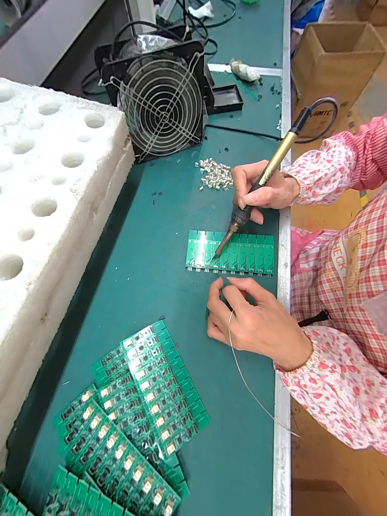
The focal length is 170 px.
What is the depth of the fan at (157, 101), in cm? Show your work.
Opposite edges: (154, 26), (154, 156)
Physical span: about 22.6 cm
Apparent span = 156 - 26 = 130 px
Distance from the camera = focal length * physical span / apparent span = 170 * 22.6 / 130 = 29.6 cm
